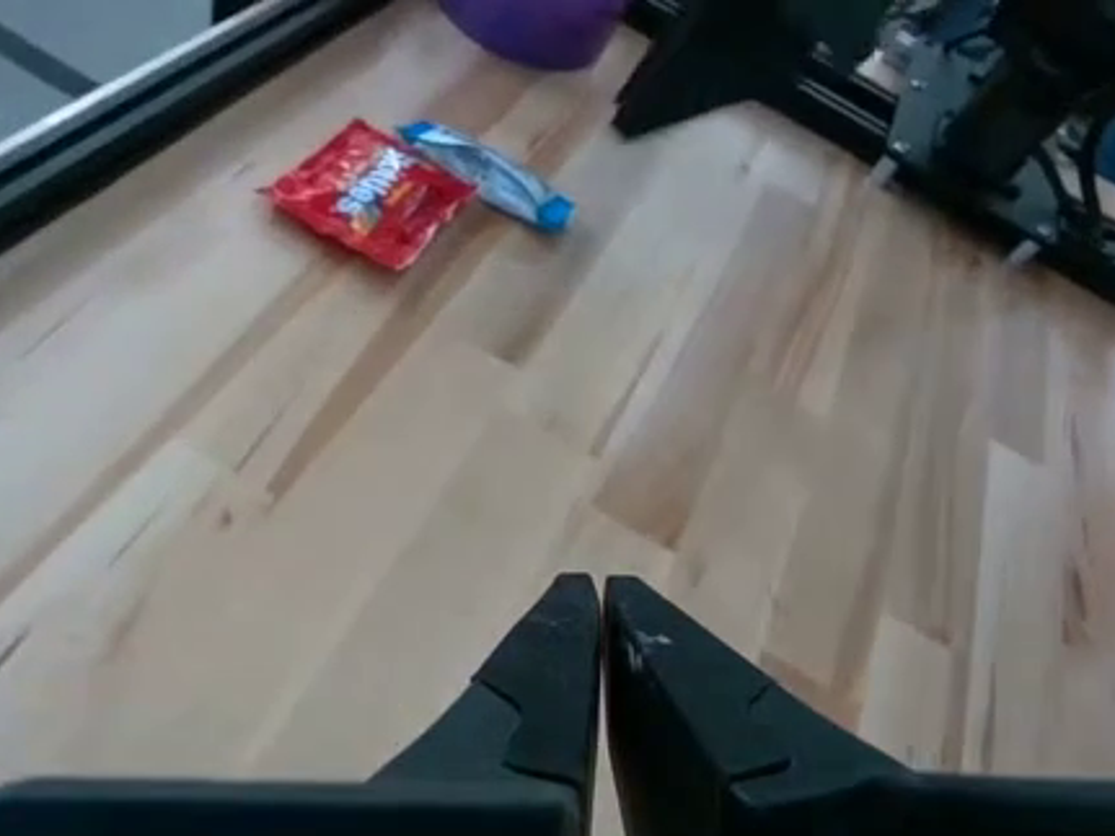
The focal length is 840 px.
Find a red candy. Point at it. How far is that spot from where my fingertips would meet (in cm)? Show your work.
Where the fingertips would meet: at (605, 620), depth ≈ 11.0 cm
Red candy: at (376, 198), depth ≈ 37.4 cm
Ahead = object depth − fingertip depth = 37.4 − 11.0 = 26.4 cm
Right of the fingertips ≈ -7.8 cm
Down from the fingertips ≈ -14.2 cm
Total distance = √(ahead² + right² + down²) = √(26.4² + (-7.8)² + (-14.2)²) = 31.0 cm
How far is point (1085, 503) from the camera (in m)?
0.43
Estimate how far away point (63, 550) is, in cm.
25.6
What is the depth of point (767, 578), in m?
0.34
